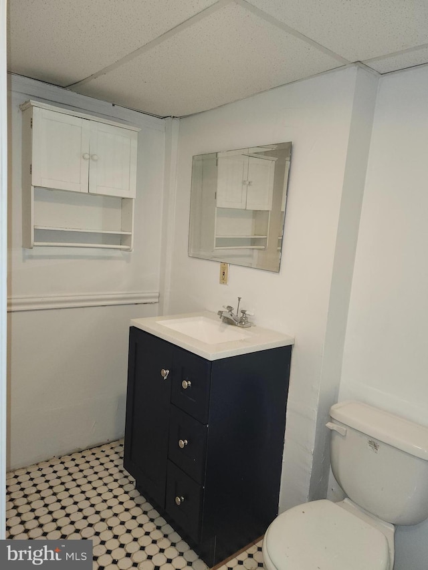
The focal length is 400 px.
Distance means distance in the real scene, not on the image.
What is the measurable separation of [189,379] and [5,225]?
1145 millimetres

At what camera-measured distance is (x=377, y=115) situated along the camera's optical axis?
1716 millimetres

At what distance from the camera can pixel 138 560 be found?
1.72 metres

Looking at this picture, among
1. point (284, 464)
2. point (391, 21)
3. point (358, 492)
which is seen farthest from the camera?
point (284, 464)

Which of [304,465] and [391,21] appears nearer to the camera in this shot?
[391,21]

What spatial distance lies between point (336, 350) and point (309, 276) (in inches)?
14.3

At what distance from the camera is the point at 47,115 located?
1.95 metres

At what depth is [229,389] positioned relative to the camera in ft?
5.47

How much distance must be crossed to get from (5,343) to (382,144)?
5.35 ft

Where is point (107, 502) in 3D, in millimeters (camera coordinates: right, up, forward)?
(-551, -1126, 2061)

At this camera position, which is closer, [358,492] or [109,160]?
[358,492]

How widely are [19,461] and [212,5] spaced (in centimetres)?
241

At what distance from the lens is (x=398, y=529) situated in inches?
65.3

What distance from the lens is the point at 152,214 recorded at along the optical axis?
2623mm

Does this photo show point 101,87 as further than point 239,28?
Yes

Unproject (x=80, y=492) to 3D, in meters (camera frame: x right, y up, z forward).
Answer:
(-0.71, -1.10, 2.12)

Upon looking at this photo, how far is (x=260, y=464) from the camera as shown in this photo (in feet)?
6.06

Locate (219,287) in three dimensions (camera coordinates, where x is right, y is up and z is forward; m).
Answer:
(0.03, -0.01, 2.29)

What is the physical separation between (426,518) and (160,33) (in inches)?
81.7

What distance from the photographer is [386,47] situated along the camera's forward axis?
1431 millimetres

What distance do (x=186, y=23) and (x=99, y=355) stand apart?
1862 millimetres

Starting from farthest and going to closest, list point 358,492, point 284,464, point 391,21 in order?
point 284,464 > point 358,492 > point 391,21

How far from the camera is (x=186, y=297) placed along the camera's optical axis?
253 cm
